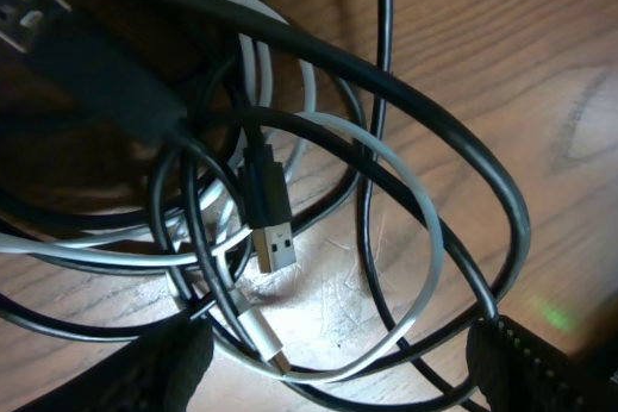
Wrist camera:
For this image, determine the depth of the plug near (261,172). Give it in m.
0.103 m

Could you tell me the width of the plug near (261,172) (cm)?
1.2 cm

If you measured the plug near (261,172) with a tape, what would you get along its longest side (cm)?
3.5 cm

